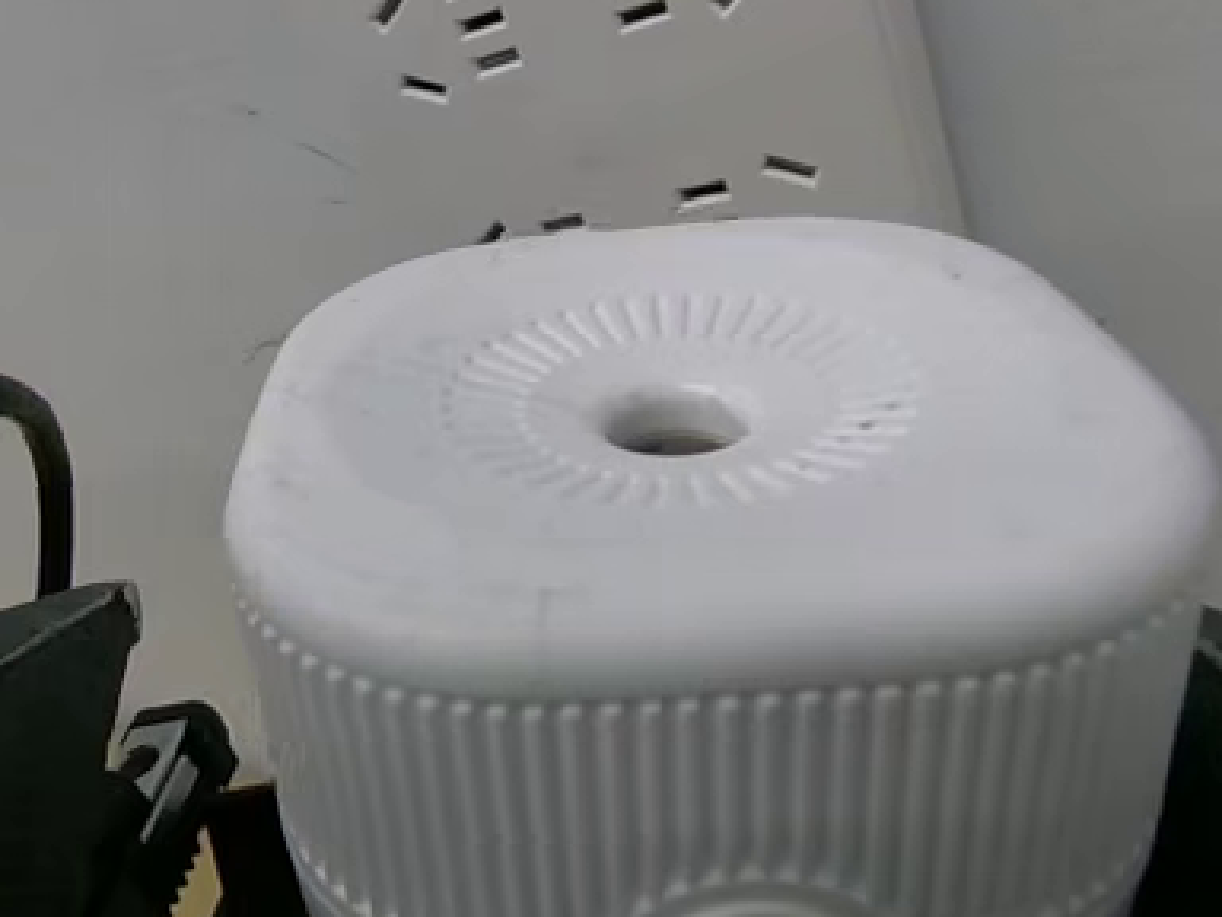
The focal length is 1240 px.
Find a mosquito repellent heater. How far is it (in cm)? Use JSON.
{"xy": [723, 597], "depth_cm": 5.9}
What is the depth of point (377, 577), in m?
0.063
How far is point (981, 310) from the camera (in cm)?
8.3
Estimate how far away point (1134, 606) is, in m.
0.060
